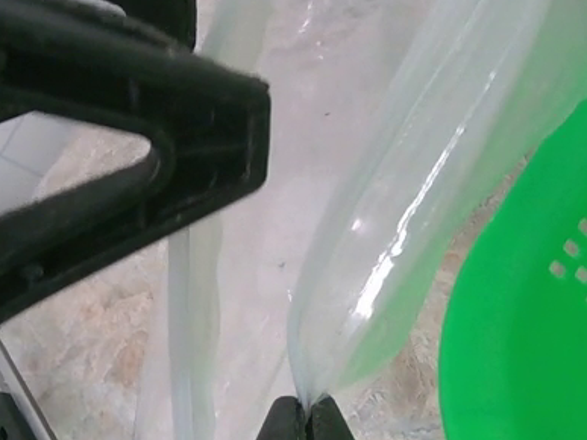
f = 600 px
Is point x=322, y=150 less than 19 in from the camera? yep
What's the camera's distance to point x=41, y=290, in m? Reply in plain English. In camera coordinates, point x=41, y=290 has a depth of 0.071 m.
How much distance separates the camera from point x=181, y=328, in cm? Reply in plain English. Looking through the camera, point x=181, y=328 is about 38.2 cm away.
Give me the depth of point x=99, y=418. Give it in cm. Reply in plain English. The distance between the lens and point x=99, y=418 is 40.3 cm.
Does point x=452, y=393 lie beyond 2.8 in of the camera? yep
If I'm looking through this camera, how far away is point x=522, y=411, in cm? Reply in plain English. In this image, the depth of point x=522, y=411 is roughly 15.6 cm.
